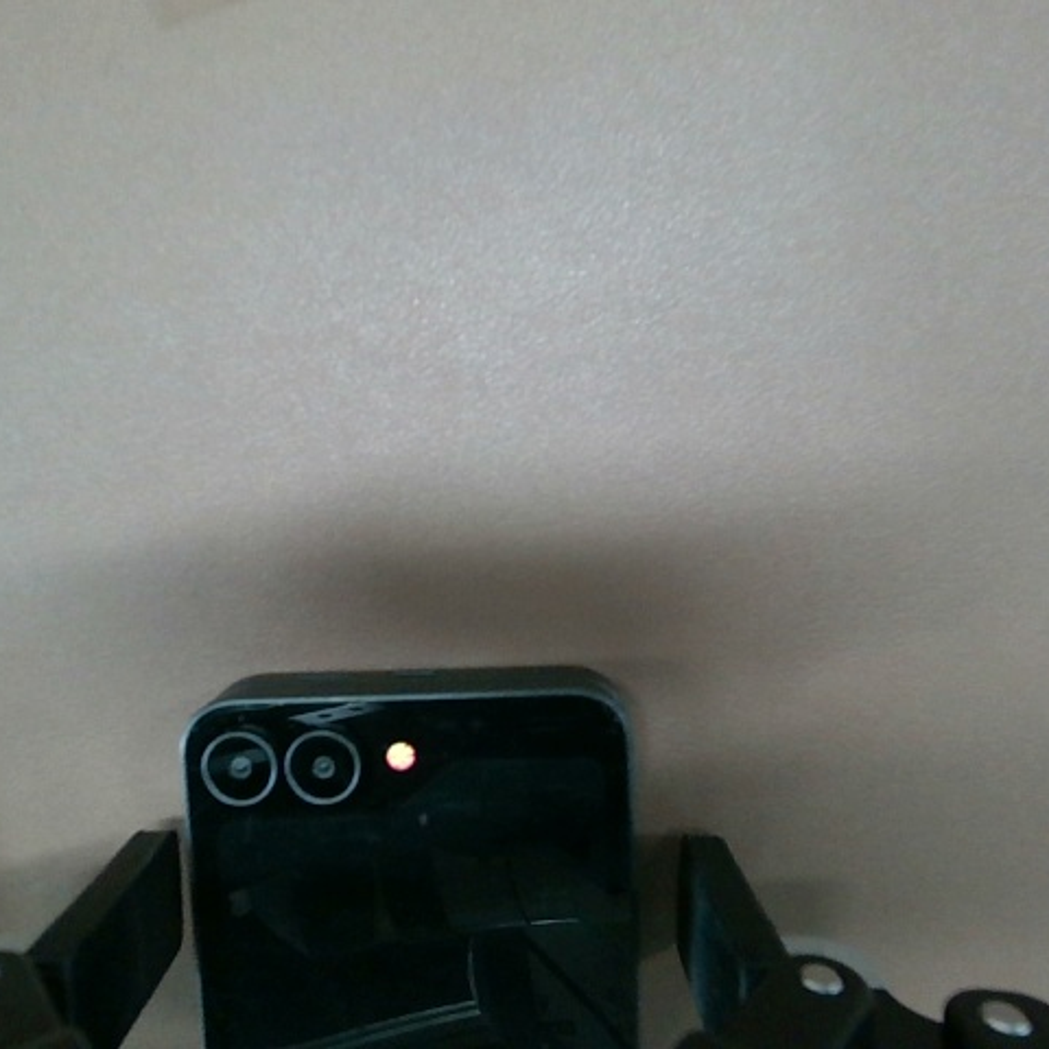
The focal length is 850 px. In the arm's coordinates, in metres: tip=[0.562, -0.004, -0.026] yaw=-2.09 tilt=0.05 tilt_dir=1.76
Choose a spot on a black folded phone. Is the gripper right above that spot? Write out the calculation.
Black folded phone: pixel (405, 864)
Where the gripper would land: (432, 854)
Offset right in the picture ≈ 0.000 m
Offset up in the picture ≈ 0.014 m
Picture right, in the arm's axes = (cos(yaw), sin(yaw)) = (cos(-2.09), sin(-2.09)) = (-0.496, -0.868)
Picture up, in the arm's axes = (-sin(yaw), cos(yaw)) = (0.868, -0.496)
Move = offset right × picture right + offset up × picture up = 0.000 × (-0.496, -0.868) + 0.014 × (0.868, -0.496) = (0.012, -0.007) m
New position = tip + move = (0.562, -0.004) + (0.012, -0.007) = (0.574, -0.011) m
Length of the move = √(0.012² + (-0.007)²) = 0.014 m
Lined up (within 0.02 m)? 0.014 < 0.02, so yes
